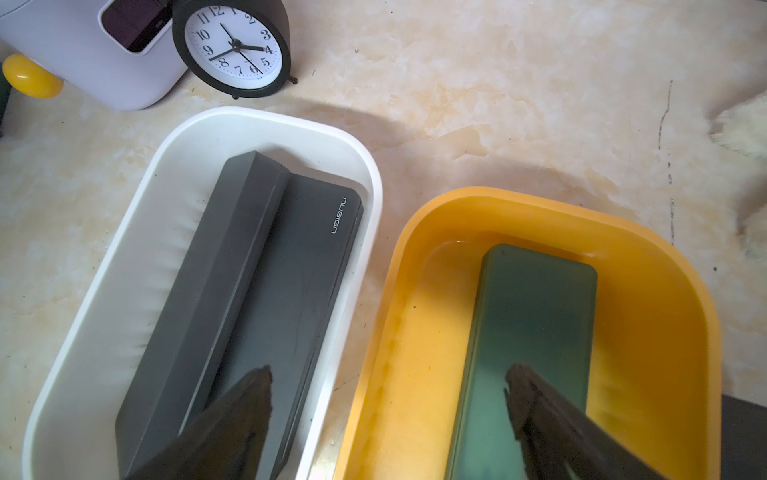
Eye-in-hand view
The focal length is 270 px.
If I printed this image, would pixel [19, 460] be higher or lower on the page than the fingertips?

In the image, pixel [19, 460] appears lower than the fingertips.

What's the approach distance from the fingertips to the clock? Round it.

Still 8 in.

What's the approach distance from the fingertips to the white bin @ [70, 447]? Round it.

Still 1 in.

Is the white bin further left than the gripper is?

yep

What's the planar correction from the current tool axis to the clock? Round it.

5 in to the left and 5 in up should do it.

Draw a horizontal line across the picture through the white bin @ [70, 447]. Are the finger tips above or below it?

The finger tips appear above the white bin @ [70, 447] in the picture.

